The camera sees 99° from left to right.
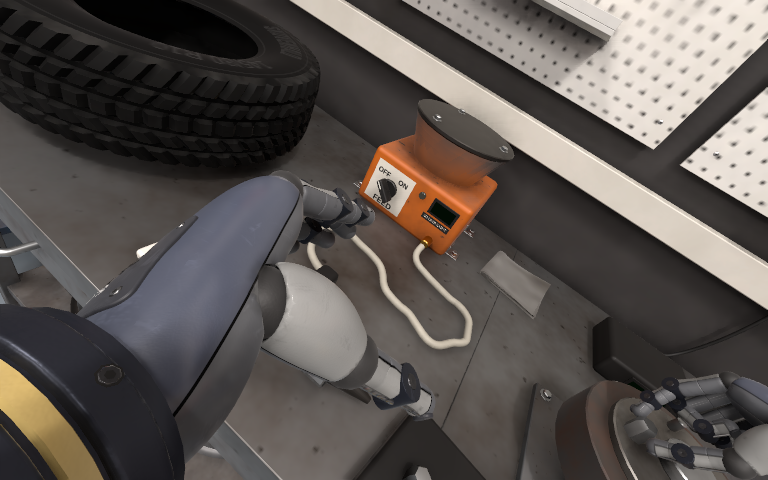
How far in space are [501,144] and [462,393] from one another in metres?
0.45

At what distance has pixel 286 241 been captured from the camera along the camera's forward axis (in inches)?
4.38

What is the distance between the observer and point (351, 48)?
0.82m

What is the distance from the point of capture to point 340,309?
0.349 feet

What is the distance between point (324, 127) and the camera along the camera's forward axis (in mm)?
851

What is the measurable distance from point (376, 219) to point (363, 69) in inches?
17.00

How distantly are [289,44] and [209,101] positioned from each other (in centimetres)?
28.4

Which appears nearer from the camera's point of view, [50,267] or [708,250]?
[50,267]

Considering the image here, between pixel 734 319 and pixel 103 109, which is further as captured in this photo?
pixel 734 319

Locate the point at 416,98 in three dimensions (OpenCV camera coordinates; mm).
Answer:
(79, -342, 792)

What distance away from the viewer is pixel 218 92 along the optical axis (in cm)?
42.3

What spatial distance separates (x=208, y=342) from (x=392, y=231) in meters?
0.57

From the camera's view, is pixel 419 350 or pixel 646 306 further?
pixel 646 306

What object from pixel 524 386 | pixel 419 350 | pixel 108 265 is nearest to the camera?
pixel 108 265

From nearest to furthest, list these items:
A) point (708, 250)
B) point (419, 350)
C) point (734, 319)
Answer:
point (419, 350)
point (708, 250)
point (734, 319)

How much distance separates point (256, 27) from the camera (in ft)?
2.13

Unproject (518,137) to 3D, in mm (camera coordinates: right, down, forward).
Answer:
(279, -213, 681)

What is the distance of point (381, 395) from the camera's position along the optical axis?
0.14 m

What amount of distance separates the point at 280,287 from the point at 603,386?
0.46 metres

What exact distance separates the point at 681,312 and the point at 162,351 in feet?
3.04

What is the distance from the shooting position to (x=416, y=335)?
0.48 m

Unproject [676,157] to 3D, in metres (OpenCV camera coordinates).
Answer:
(0.535, -0.151, 0.599)

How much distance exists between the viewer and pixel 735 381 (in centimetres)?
30.3
